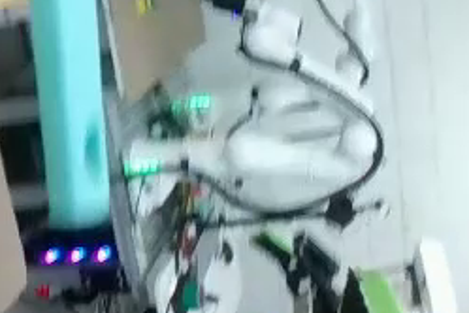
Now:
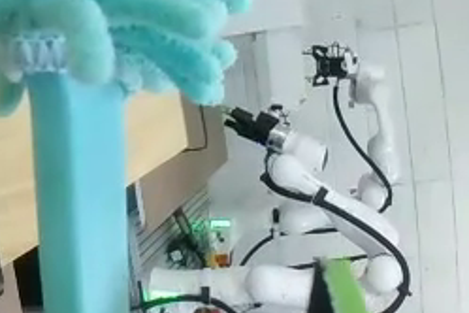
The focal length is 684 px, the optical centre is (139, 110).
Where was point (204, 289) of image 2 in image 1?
[184, 161]
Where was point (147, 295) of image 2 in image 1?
[128, 168]
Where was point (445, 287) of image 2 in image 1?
[424, 167]
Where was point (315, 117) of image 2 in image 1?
out of view
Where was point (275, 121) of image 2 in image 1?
out of view
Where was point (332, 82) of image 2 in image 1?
out of view
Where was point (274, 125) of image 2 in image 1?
out of view
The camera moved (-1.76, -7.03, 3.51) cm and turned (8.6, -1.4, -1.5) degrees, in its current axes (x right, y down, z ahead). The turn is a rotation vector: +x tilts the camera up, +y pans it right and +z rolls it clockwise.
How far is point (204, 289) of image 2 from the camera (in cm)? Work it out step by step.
In image 1: (184, 161)
Lens distortion: too large to triangulate
Estimated depth ≈ 189.1 cm
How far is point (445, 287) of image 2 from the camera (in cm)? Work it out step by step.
In image 1: (424, 167)
Lens distortion: too large to triangulate
Estimated depth ≈ 307.6 cm
